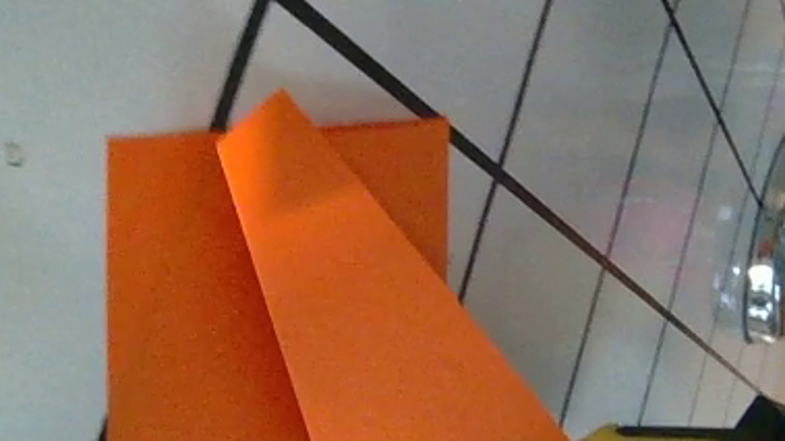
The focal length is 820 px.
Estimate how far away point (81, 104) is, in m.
0.117
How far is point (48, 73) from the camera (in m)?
0.112
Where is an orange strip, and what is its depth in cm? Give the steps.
Pixel: (429, 435)
Edges: (307, 423), (501, 359)
Size in pixels = √((501 - 307)² + (423 - 359)²) = 204 px
Real size ≈ 4.0 cm
Depth = focal length · real size / size in pixels = 820 · 4.0 / 204 = 16.1 cm
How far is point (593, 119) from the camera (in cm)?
27.0
